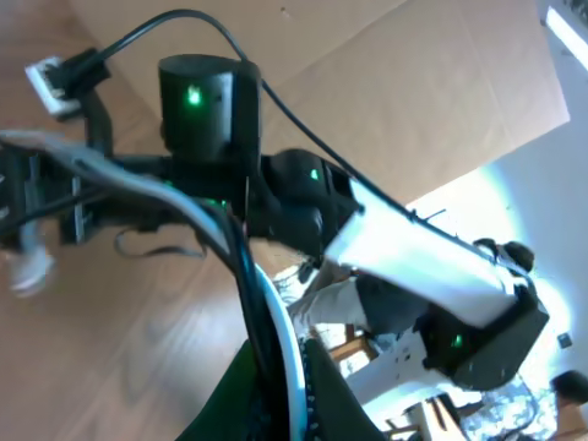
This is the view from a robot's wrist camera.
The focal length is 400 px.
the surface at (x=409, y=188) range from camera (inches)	37.9
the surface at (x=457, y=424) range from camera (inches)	88.9
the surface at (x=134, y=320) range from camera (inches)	21.8
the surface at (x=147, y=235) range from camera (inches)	26.5
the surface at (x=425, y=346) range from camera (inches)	17.1
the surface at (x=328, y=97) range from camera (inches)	34.3
